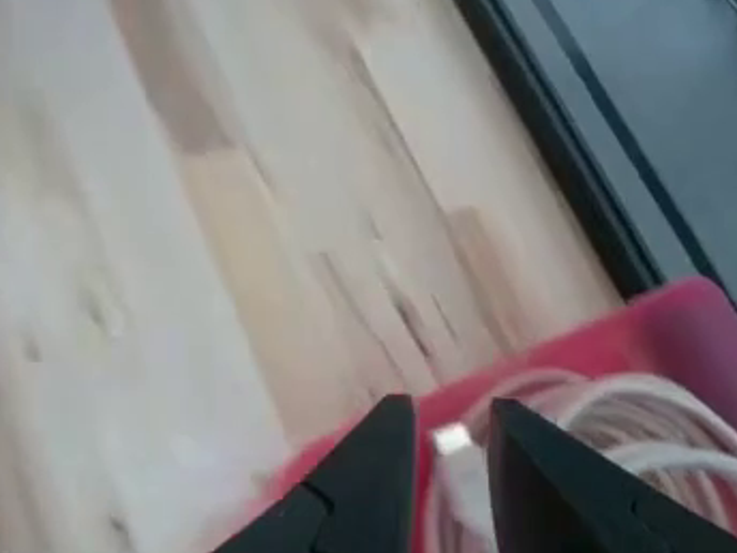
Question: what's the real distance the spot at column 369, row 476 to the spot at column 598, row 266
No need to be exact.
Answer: 14 inches

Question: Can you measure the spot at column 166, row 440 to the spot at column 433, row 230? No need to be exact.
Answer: 7 inches

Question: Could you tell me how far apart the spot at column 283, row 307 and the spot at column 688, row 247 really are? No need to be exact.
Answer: 72 inches

